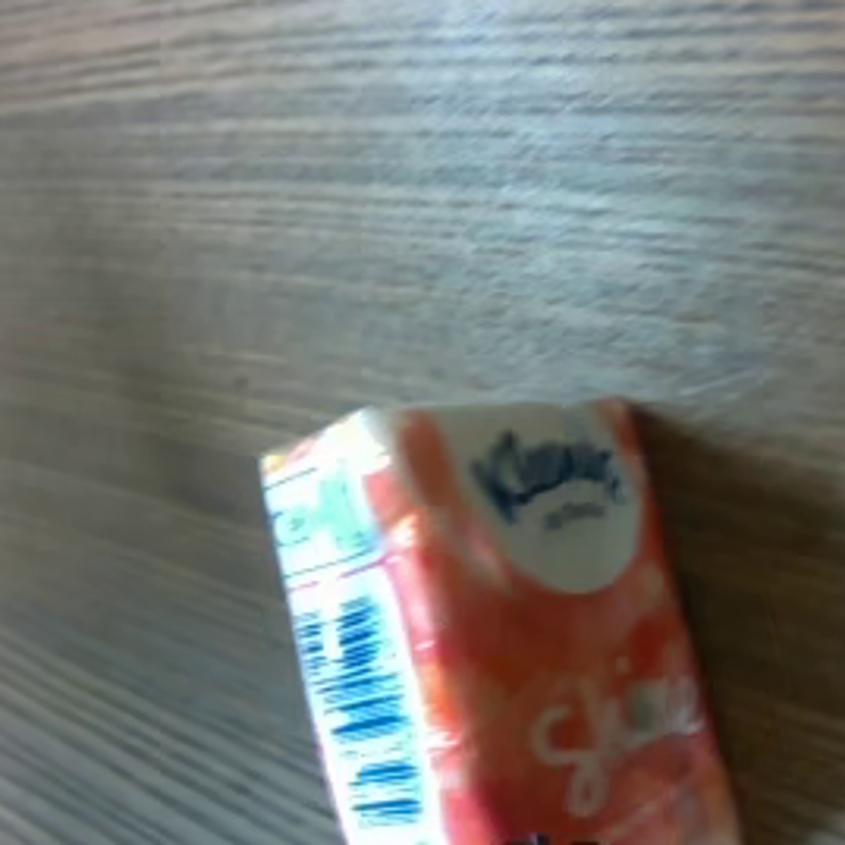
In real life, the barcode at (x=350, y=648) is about 26 millimeters long.
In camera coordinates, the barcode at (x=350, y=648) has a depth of 110 millimeters.
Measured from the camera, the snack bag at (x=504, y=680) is 109 millimeters away.
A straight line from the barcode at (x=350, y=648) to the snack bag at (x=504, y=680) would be 17 millimeters long.
